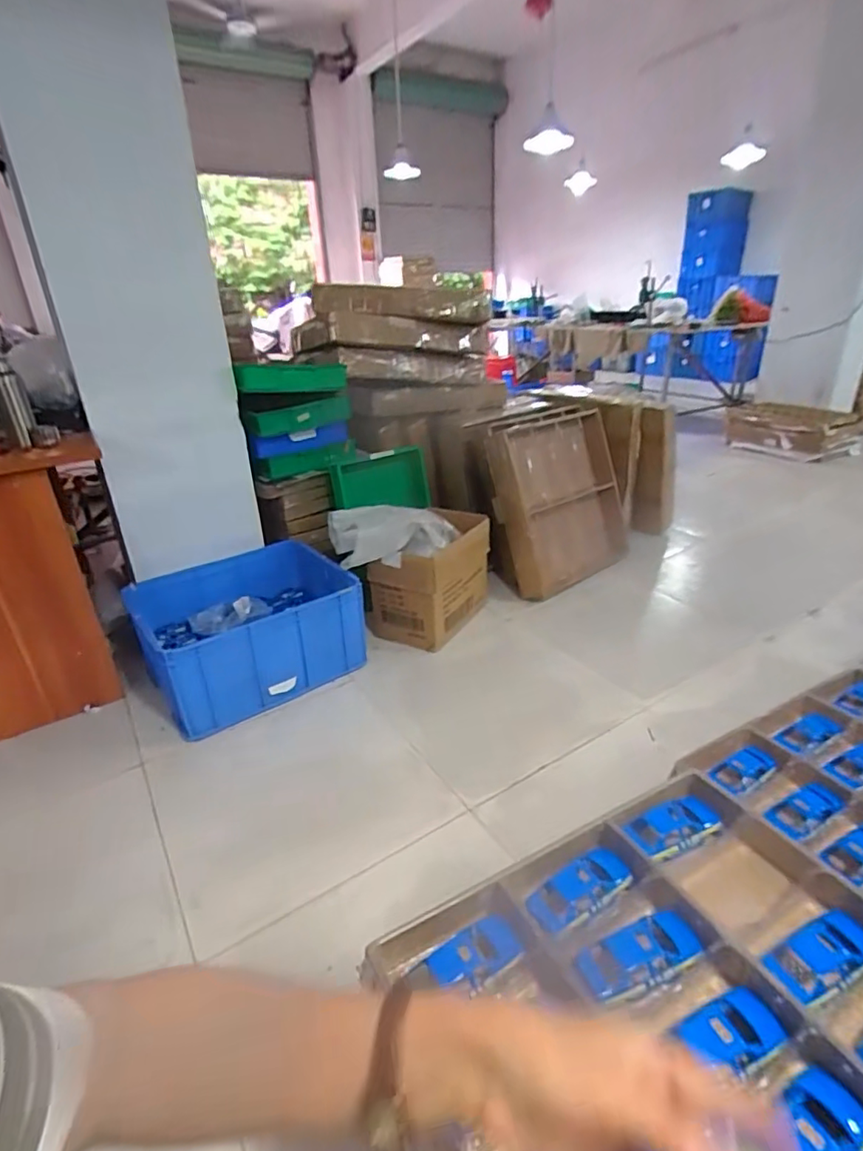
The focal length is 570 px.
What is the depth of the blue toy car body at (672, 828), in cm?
67.3
